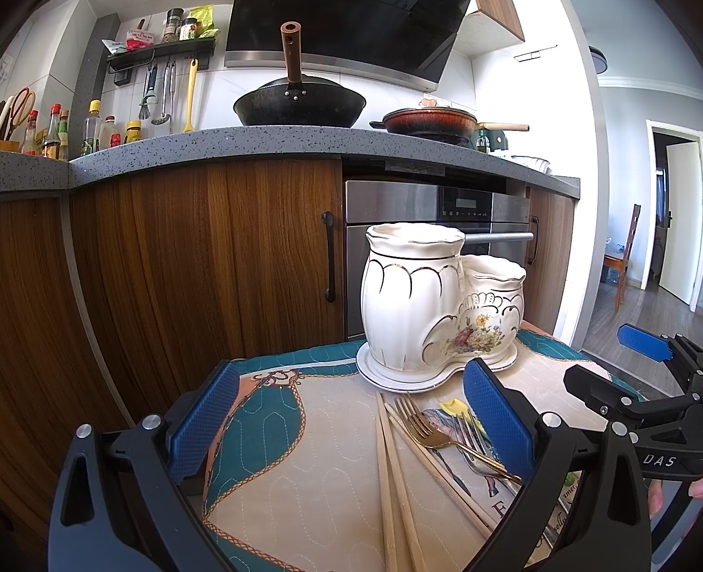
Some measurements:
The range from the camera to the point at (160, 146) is 27.6 centimetres.
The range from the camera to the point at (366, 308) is 23.9 centimetres.
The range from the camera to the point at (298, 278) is 45.2 centimetres.
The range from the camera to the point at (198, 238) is 36.4 centimetres.
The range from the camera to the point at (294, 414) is 22.3 centimetres.
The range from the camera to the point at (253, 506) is 13.3 centimetres.
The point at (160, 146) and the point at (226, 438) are 36.1 centimetres apart.
